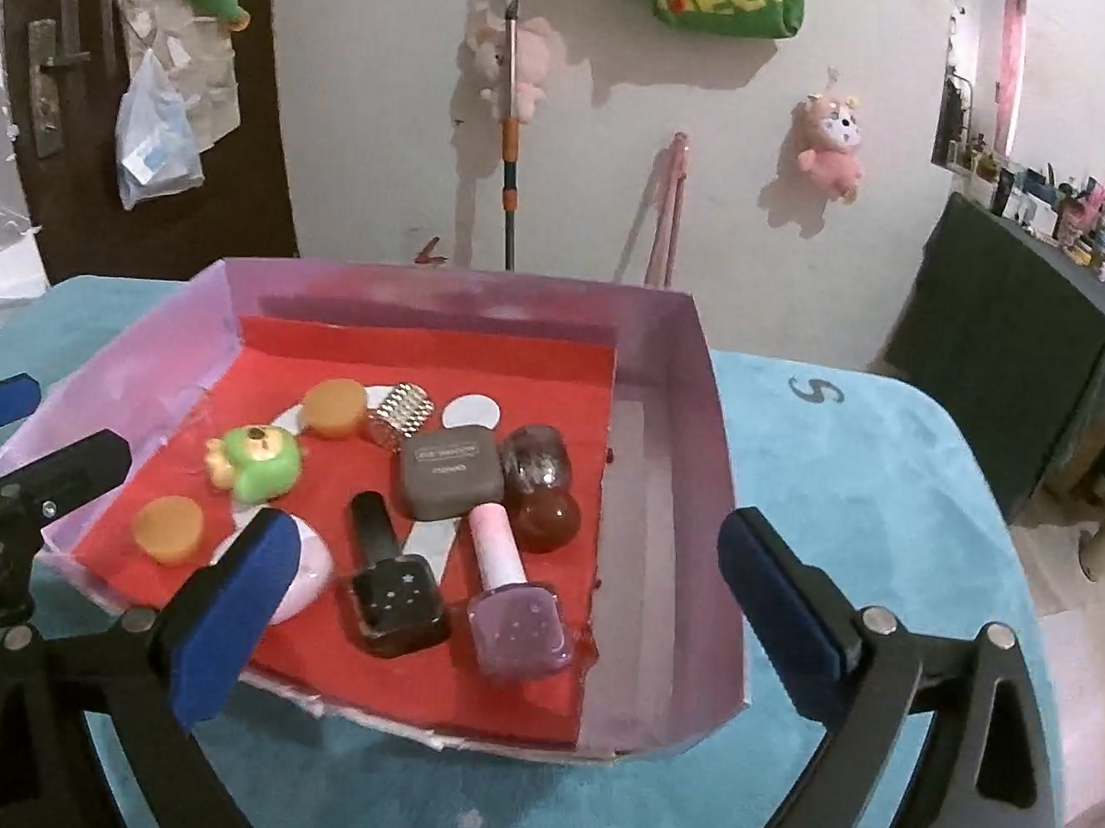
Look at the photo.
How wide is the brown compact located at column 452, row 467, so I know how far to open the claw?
4.8 cm

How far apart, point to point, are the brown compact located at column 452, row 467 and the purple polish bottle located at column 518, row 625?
8.5 cm

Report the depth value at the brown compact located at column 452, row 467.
23.0 cm

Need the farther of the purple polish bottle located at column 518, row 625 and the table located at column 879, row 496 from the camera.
the table

